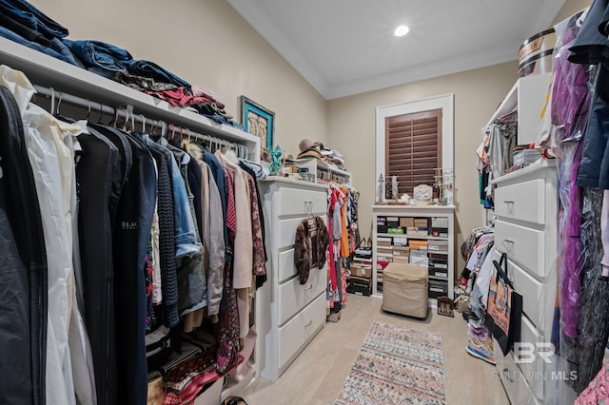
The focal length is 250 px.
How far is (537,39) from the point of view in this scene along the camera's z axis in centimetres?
136

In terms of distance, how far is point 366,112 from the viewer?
350 cm

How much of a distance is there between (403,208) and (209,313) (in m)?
2.52

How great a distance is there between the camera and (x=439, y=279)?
9.27ft

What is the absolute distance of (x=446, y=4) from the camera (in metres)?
2.10

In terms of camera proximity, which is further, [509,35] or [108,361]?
[509,35]

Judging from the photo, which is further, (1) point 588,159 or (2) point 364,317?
(2) point 364,317

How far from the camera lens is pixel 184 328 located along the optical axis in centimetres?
110

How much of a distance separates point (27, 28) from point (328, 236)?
1998mm

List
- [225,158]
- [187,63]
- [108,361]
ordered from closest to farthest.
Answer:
[108,361] → [225,158] → [187,63]

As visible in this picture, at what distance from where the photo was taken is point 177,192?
97 cm

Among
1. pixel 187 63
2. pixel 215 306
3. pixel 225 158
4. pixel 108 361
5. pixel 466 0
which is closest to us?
pixel 108 361

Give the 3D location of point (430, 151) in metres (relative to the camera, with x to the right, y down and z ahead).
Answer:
(1.61, -0.65, 3.14)

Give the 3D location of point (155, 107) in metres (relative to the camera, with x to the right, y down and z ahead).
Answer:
(-0.65, -0.41, 1.07)

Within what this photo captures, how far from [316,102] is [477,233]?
99.2 inches

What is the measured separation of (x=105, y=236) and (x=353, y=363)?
5.90ft

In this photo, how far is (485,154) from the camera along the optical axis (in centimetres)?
212

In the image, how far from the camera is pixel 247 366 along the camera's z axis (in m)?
1.59

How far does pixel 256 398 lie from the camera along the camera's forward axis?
1.47 meters

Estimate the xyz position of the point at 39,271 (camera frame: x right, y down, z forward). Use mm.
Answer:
(-595, 155, 550)

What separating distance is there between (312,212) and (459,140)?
222cm

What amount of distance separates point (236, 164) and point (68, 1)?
1.03m

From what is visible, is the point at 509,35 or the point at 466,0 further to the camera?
the point at 509,35
